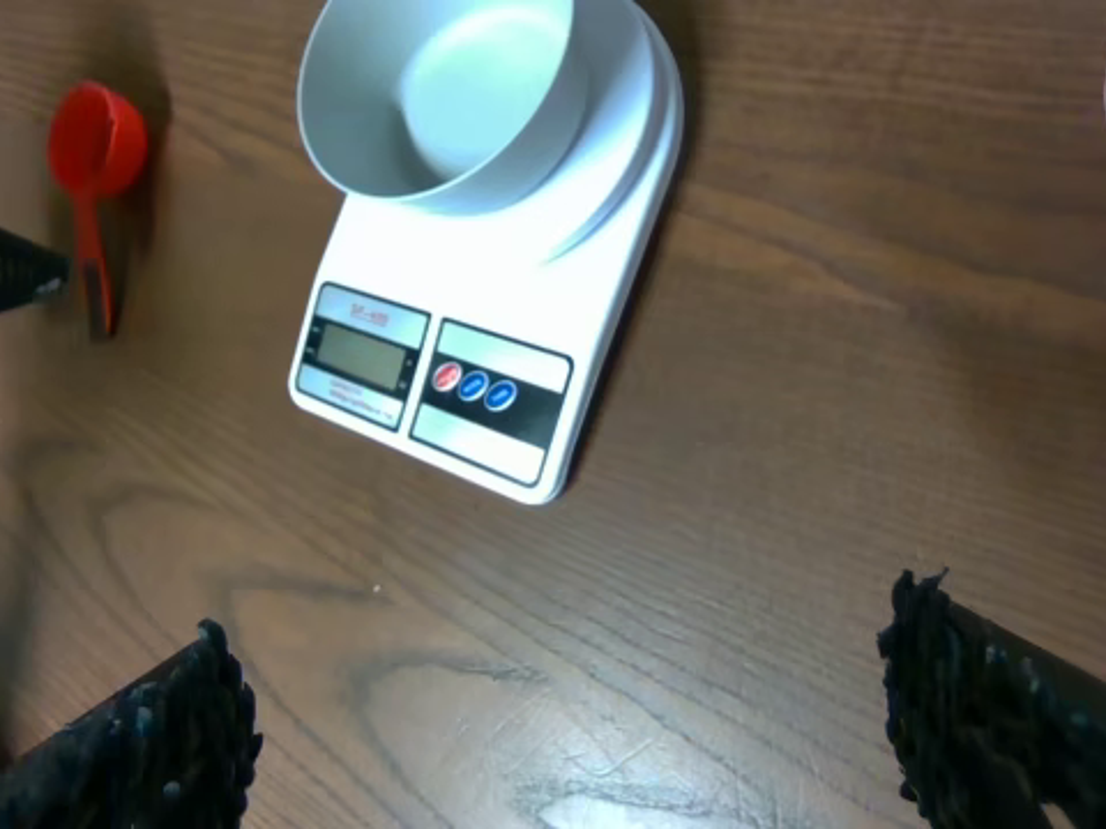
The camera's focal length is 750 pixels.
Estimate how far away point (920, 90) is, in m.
0.279
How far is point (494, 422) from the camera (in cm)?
31.1
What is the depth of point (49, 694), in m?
0.421
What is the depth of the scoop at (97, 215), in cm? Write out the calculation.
Actual span ≈ 15.1 cm
Endpoints: (97, 84), (97, 337)
Apparent span = 337 - 84 = 253 px
Depth = focal length × actual span / apparent span = 750 × 15.1 / 253 = 44.8 cm
